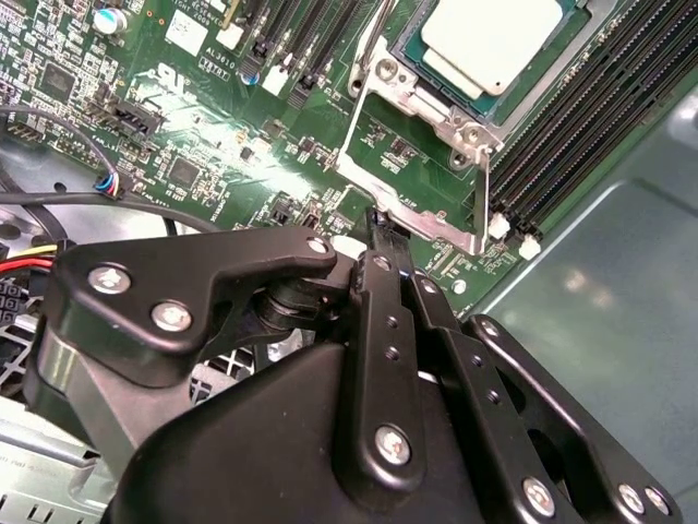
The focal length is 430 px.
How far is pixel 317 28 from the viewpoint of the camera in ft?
0.540

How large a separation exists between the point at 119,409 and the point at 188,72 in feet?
0.495

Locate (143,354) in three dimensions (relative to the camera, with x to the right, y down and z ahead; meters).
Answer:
(-0.031, 0.014, 0.065)

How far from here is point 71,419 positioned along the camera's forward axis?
0.074 m

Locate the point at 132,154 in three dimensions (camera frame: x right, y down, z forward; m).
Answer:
(-0.095, -0.047, 0.189)

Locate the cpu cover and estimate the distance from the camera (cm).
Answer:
[431, 97], 17.5 cm

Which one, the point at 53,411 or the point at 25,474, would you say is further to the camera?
the point at 25,474

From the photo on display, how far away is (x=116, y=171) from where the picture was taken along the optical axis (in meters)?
0.176

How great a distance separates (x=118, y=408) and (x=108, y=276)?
21 millimetres

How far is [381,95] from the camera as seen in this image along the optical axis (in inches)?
6.88

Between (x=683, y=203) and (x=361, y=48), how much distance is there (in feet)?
0.452

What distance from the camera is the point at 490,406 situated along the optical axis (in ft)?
0.271

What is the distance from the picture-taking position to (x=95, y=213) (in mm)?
217

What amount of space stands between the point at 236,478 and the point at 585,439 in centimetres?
7.6

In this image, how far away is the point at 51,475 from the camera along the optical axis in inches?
6.73

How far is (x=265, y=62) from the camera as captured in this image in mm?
160

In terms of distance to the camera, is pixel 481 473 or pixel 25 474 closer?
pixel 481 473

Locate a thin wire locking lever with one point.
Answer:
(482, 191)

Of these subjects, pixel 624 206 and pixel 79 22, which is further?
pixel 624 206
